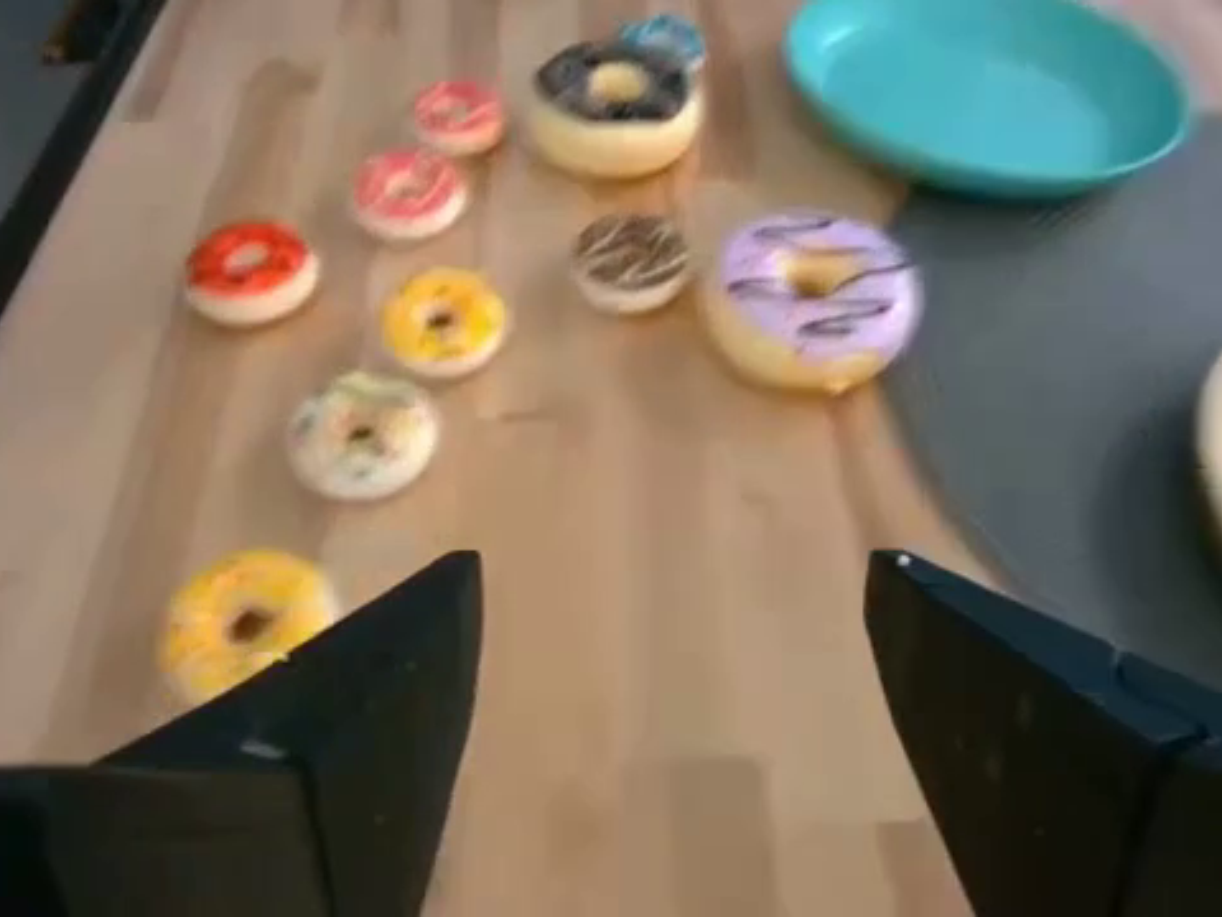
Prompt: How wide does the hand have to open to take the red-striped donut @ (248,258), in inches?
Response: 1.7

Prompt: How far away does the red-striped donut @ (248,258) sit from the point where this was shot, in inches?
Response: 12.6

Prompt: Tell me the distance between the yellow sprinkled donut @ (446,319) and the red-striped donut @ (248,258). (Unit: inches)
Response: 3.2

